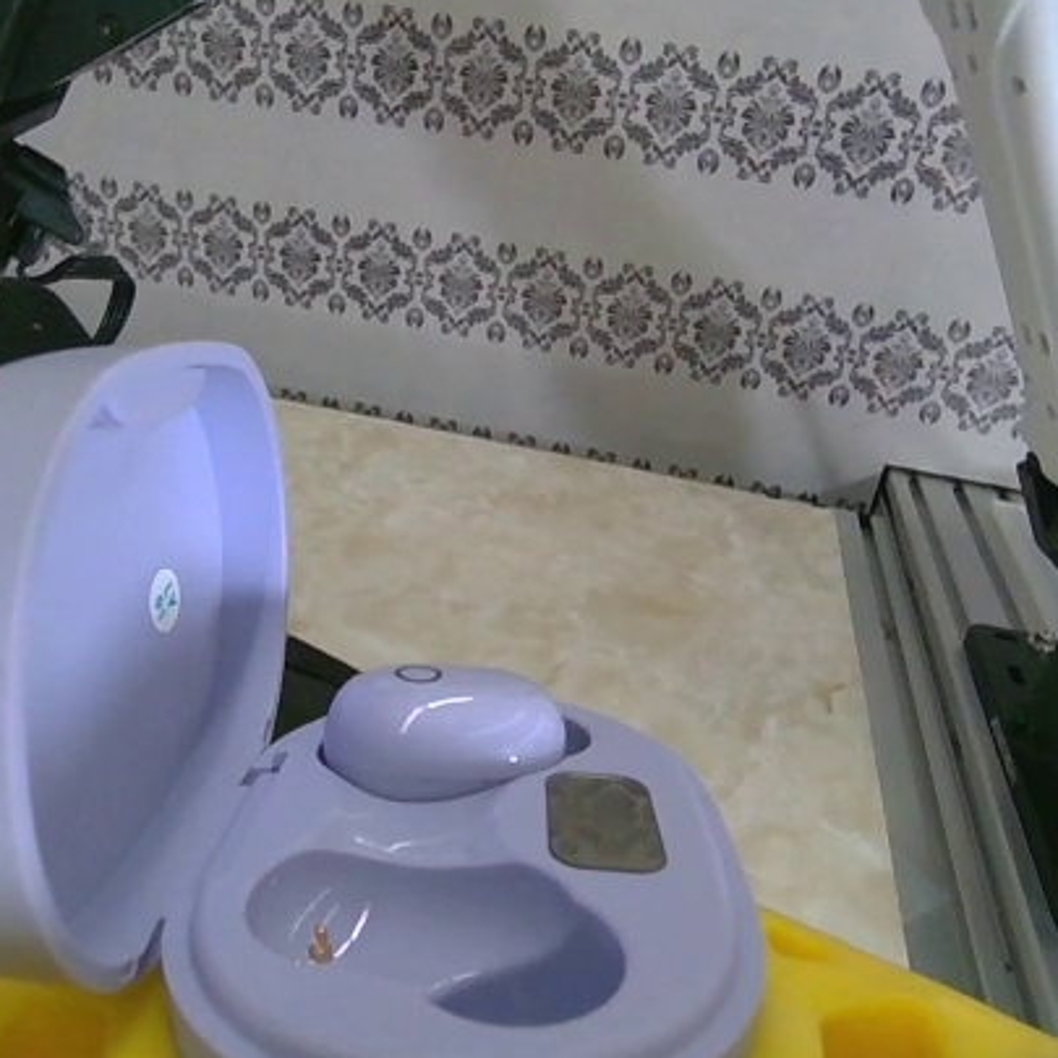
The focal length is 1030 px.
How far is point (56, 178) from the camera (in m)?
0.284
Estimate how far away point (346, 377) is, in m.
0.770
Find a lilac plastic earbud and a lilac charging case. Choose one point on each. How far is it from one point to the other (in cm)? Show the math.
Lilac plastic earbud: at (416, 732), depth: about 8.4 cm
Lilac charging case: at (476, 996), depth: about 6.8 cm
Difference across the image: about 1.6 cm
Depth difference = 8.4 - 6.8 = 1.6 cm
Total distance = sqrt(difference across the image^2 + depth difference^2) = sqrt(1.6^2 + 1.6^2) = 2.3 cm
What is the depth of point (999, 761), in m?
0.431
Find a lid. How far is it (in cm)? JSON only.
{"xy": [82, 604], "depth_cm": 7.5}
